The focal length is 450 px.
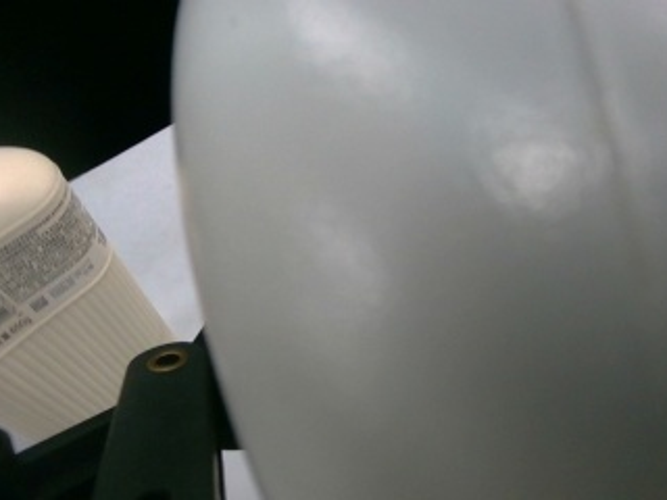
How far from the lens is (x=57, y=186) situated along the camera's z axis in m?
0.214

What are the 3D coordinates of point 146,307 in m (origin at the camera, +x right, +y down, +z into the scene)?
(-0.116, 0.036, 0.294)

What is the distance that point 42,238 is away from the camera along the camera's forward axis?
21.0 centimetres

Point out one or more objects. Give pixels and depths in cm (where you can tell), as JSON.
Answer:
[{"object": "cream bottle", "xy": [26, 303], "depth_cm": 21.8}, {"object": "white bottle", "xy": [511, 259]}]

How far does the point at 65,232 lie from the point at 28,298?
3.5cm

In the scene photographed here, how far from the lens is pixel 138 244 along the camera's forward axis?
0.416 meters

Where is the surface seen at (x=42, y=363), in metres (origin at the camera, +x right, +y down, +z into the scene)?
(-0.146, 0.058, 0.240)

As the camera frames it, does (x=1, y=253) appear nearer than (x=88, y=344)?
Yes

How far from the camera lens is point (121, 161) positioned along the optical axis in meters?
0.499

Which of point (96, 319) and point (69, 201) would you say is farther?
point (96, 319)

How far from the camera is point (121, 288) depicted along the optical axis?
26.3cm

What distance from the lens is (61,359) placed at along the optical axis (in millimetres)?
248

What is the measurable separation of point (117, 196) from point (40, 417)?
25.6 cm

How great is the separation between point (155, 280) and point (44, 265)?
0.174 meters

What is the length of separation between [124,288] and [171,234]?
6.42 inches

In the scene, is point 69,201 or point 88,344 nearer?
point 69,201

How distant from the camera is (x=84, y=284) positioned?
23.7 centimetres

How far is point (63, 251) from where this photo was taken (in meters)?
0.220
